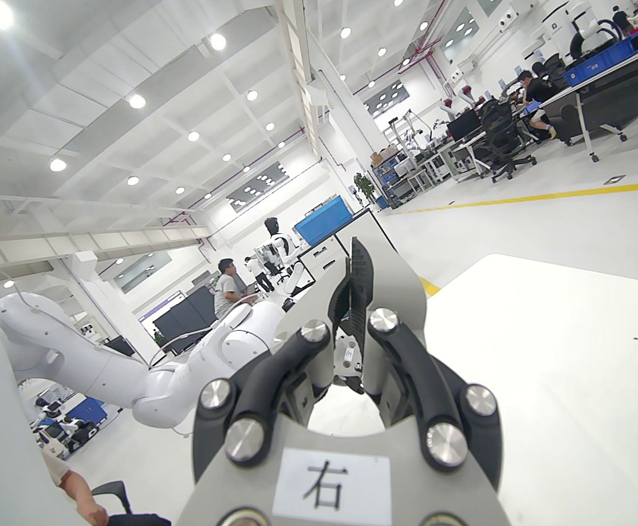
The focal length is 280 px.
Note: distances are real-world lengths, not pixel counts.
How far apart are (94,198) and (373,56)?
548.1 centimetres

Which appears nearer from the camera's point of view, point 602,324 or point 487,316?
point 602,324

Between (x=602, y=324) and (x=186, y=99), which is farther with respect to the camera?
(x=186, y=99)

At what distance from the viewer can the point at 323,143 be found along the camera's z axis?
19.719 ft

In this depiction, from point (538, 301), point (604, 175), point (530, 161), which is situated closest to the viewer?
point (538, 301)

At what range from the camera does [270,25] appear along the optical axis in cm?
332.8

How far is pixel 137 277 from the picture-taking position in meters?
6.048

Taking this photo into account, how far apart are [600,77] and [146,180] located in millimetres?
5930

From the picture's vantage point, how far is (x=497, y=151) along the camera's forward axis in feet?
11.271

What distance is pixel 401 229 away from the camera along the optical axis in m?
4.696

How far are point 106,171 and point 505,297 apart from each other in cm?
515.0

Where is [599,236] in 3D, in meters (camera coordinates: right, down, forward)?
(1.671, -0.158, 1.446)

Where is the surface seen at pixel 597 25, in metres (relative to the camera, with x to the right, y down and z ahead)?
(2.667, -2.281, 2.090)

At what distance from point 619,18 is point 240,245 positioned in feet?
21.168

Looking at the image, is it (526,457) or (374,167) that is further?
(374,167)

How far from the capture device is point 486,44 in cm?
477.1

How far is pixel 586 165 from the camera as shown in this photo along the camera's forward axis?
7.450 ft

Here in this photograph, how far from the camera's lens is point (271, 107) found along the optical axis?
4996mm

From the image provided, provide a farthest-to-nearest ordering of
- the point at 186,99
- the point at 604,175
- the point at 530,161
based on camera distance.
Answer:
the point at 186,99, the point at 530,161, the point at 604,175

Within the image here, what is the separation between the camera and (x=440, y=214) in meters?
4.128

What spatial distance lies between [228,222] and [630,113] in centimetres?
630.8

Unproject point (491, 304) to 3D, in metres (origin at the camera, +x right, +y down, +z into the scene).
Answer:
(0.330, 0.078, 0.497)

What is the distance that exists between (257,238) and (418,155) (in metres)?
3.859
